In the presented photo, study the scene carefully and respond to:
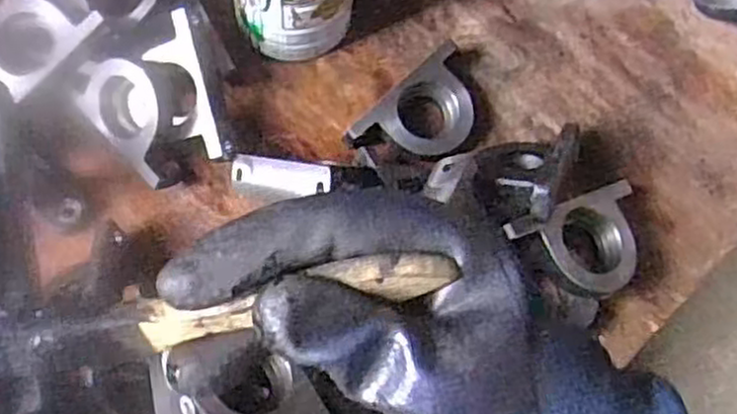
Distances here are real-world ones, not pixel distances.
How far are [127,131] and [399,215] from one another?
21.46 inches

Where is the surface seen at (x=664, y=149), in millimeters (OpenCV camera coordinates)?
(292, -59, 779)

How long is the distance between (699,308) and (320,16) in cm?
49.6

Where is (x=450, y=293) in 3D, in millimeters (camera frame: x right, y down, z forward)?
(24, 26, 237)

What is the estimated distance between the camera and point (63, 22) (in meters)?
0.693

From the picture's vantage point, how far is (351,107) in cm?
77.6

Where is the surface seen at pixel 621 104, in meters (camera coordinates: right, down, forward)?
(0.258, -0.108, 0.797)

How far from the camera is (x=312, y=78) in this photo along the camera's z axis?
0.790 metres

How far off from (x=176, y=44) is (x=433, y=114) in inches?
10.48

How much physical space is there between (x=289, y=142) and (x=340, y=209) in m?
0.543

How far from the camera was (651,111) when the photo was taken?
0.796 meters

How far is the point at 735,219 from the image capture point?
75.9 centimetres

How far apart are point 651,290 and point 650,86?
0.219 m

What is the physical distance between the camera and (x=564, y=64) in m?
0.815

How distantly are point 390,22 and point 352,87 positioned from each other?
0.332ft

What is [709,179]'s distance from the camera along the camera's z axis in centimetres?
77.0

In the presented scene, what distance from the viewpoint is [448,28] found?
0.817 metres

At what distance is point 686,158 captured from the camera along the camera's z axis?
778mm
